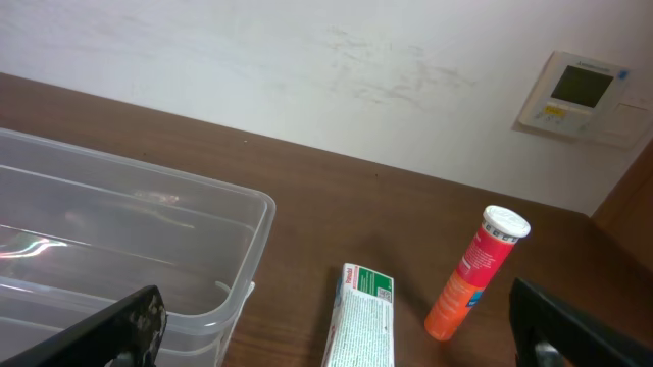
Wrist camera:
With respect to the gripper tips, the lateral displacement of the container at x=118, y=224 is 0.182 meters to the left.
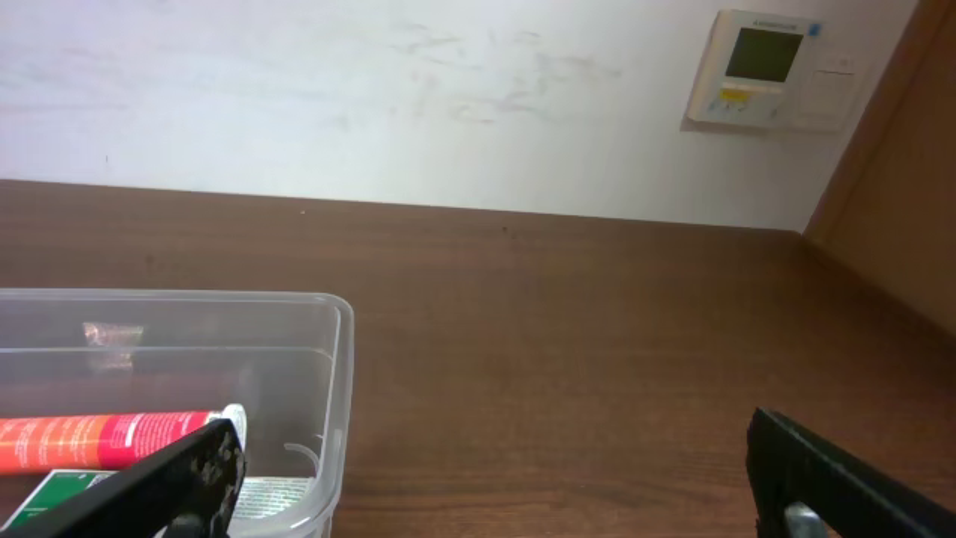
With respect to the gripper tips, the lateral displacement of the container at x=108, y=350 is 0.202 meters to the left.
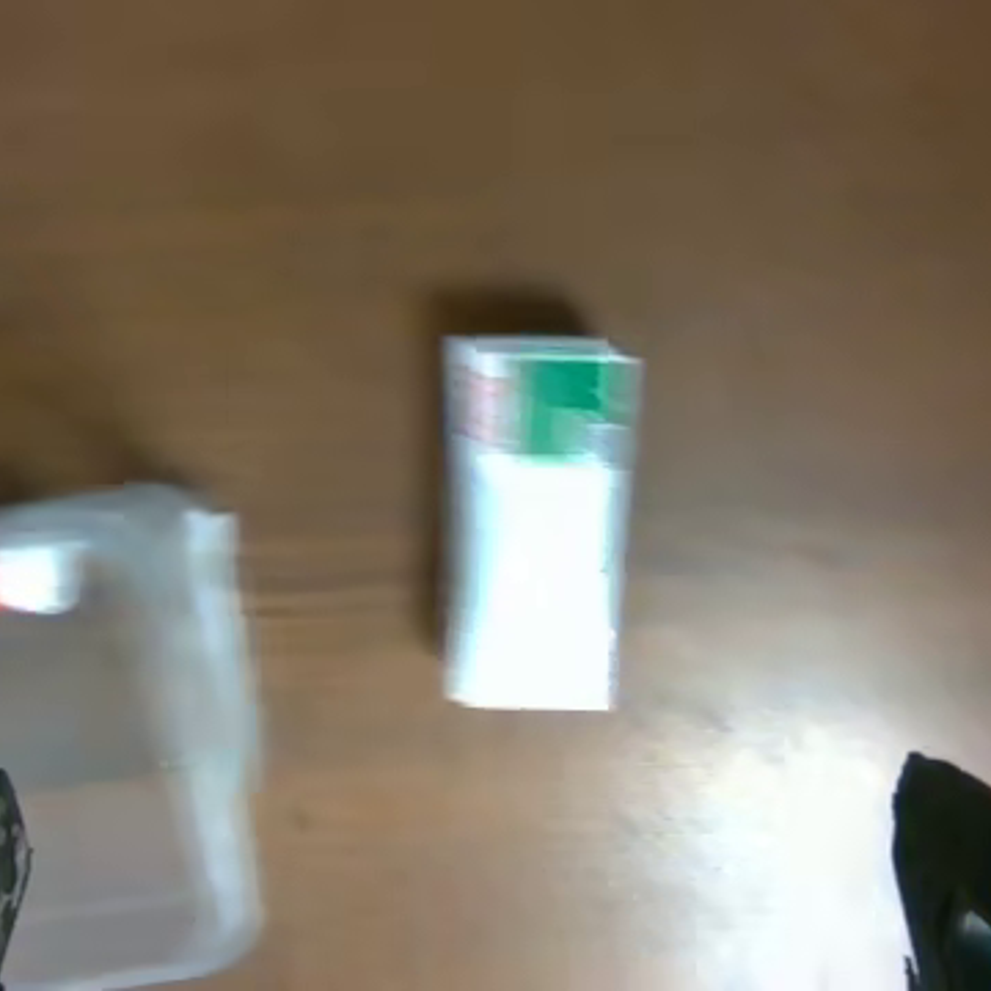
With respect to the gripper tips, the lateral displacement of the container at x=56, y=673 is 0.137 meters to the left.
